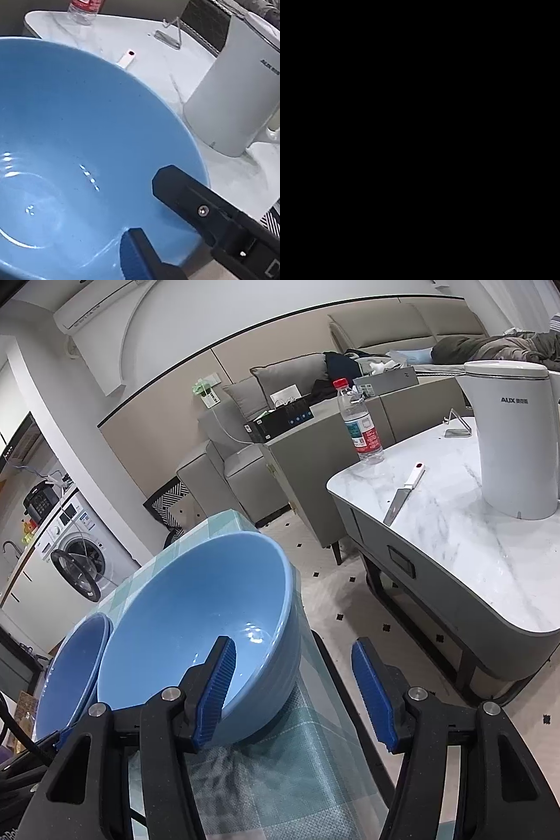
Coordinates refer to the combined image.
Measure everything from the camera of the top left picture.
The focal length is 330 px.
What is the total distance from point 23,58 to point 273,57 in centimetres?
40.7

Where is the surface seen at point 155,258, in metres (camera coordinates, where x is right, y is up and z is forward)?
(0.007, -0.038, 0.102)

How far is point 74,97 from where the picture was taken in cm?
23.0

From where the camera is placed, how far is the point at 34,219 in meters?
0.195

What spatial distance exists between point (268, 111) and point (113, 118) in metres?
0.397

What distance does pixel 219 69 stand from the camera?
1.806 ft

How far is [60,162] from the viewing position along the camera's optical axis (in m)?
0.227

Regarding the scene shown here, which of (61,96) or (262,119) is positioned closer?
(61,96)

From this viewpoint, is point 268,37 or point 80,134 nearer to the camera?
point 80,134

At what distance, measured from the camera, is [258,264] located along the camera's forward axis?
107 mm

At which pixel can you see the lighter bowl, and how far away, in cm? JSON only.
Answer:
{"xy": [43, 159], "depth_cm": 22.2}

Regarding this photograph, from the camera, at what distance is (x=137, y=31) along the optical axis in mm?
826

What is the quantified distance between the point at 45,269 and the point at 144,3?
0.916 m

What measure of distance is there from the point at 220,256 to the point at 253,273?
20 millimetres

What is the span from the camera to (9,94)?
20.4cm

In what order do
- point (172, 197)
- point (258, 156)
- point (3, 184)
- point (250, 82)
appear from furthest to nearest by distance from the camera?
point (258, 156)
point (250, 82)
point (3, 184)
point (172, 197)

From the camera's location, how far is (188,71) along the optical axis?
0.796 m

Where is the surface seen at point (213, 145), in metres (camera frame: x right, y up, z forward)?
(0.134, -0.010, 0.579)
